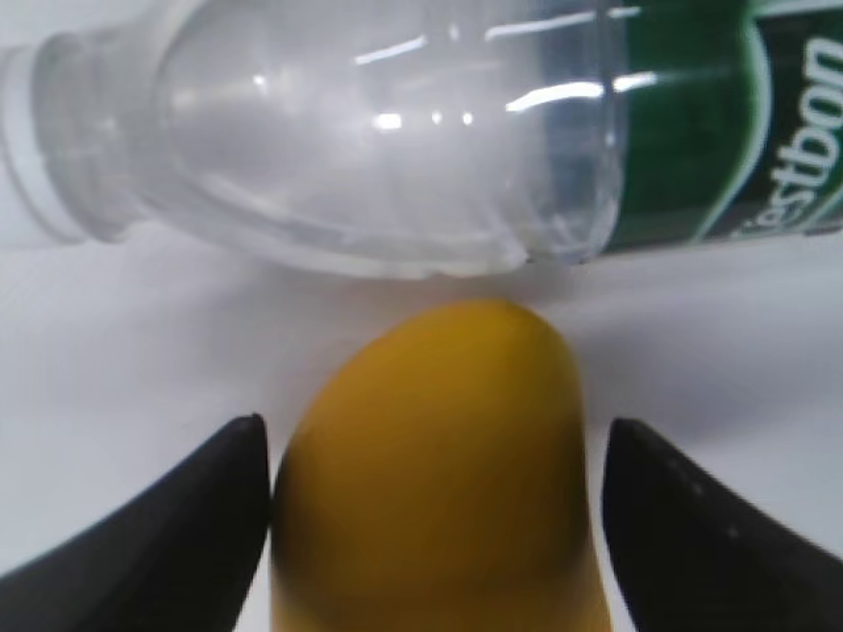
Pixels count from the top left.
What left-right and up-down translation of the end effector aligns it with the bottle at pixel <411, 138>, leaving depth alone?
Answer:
0.4 cm to the left, 6.5 cm up
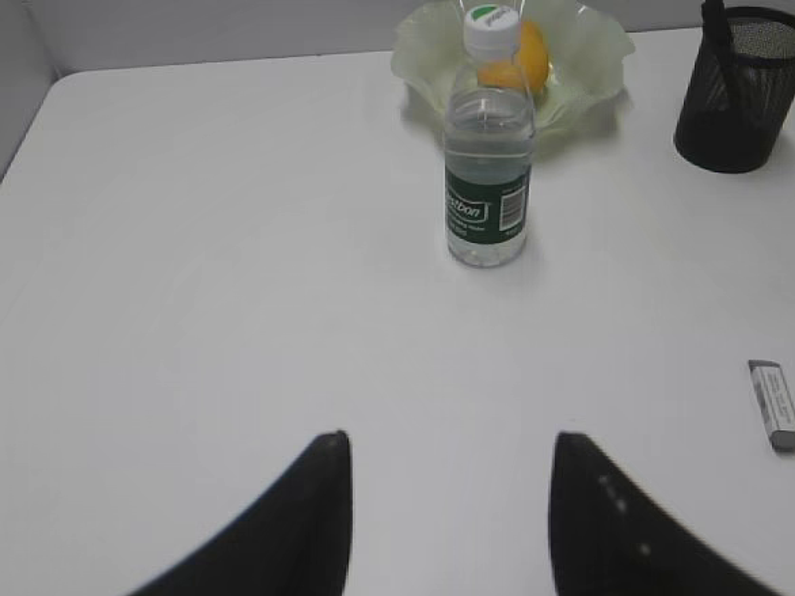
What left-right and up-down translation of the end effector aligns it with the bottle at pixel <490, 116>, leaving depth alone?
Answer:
2.9 cm to the right, 3.7 cm up
